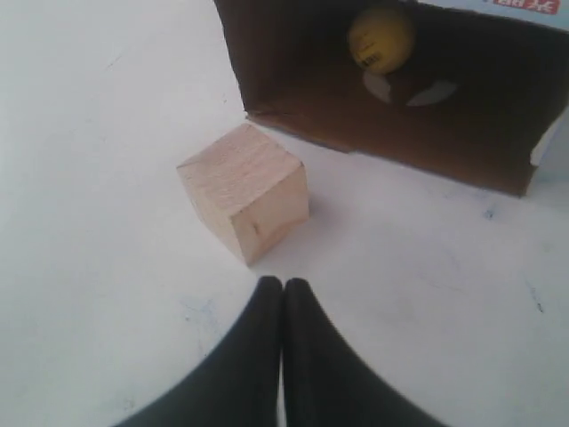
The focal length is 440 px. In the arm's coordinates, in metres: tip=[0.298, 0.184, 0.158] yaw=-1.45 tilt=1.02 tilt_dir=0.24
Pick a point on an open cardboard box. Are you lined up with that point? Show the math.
Open cardboard box: at (462, 134)
Going straight down, the gripper lands at: (325, 425)
Offset right in the image ≈ 0.122 m
Offset up in the image ≈ 0.211 m
Image right, in the arm's axes = (cos(yaw), sin(yaw)) = (cos(-1.45), sin(-1.45)) = (0.121, -0.993)
Image up, in the arm's axes = (-sin(yaw), cos(yaw)) = (0.993, 0.121)
Move = offset right × image right + offset up × image up = 0.122 × (0.121, -0.993) + 0.211 × (0.993, 0.121) = (0.224, -0.096) m
Goal = tip + move = (0.298, 0.184) + (0.224, -0.096) = (0.522, 0.088) m
Distance to move = √(0.224² + (-0.096)²) = 0.244 m
Lined up (within 0.02 m)? 0.244 ≥ 0.02, so no
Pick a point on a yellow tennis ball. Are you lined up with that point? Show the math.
Yellow tennis ball: at (380, 39)
Going straight down, the gripper lands at: (325, 425)
Offset right in the image ≈ 0.067 m
Offset up in the image ≈ 0.307 m
Image right, in the arm's axes = (cos(yaw), sin(yaw)) = (cos(-1.45), sin(-1.45)) = (0.121, -0.993)
Image up, in the arm's axes = (-sin(yaw), cos(yaw)) = (0.993, 0.121)
Move = offset right × image right + offset up × image up = 0.067 × (0.121, -0.993) + 0.307 × (0.993, 0.121) = (0.313, -0.029) m
Goal = tip + move = (0.298, 0.184) + (0.313, -0.029) = (0.611, 0.155) m
Distance to move = √(0.313² + (-0.029)²) = 0.314 m
Lined up (within 0.02 m)? 0.314 ≥ 0.02, so no
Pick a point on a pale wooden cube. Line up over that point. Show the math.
Pale wooden cube: at (244, 189)
Going straight down, the gripper lands at: (325, 425)
Offset right in the image ≈ -0.040 m
Offset up in the image ≈ 0.121 m
Image right, in the arm's axes = (cos(yaw), sin(yaw)) = (cos(-1.45), sin(-1.45)) = (0.121, -0.993)
Image up, in the arm's axes = (-sin(yaw), cos(yaw)) = (0.993, 0.121)
Move = offset right × image right + offset up × image up = -0.040 × (0.121, -0.993) + 0.121 × (0.993, 0.121) = (0.115, 0.054) m
Goal = tip + move = (0.298, 0.184) + (0.115, 0.054) = (0.413, 0.238) m
Distance to move = √(0.115² + 0.054²) = 0.127 m
Already lined up (within 0.02 m)? 0.127 ≥ 0.02, so no
